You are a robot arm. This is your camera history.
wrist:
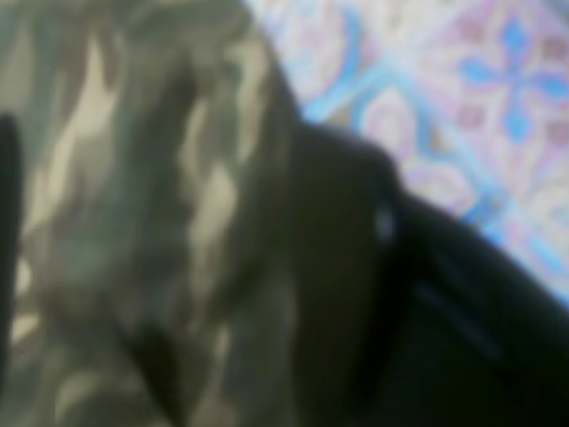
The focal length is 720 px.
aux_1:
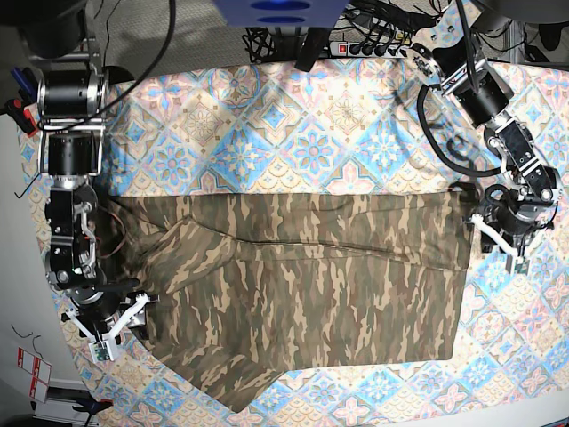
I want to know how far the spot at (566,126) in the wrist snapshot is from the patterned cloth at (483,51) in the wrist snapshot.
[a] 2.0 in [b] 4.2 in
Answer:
[a]
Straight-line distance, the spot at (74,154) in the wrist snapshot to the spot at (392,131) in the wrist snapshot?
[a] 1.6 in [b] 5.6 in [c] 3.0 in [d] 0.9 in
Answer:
[b]
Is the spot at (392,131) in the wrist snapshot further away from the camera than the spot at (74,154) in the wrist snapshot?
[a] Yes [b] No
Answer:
[a]
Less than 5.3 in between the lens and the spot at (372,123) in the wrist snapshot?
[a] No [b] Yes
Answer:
[a]
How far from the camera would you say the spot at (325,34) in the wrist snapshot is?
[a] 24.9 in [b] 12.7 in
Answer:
[b]
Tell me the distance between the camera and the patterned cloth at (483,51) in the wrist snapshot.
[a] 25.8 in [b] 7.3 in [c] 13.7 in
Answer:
[c]
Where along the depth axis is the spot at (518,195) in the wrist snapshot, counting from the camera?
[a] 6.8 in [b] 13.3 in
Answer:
[b]
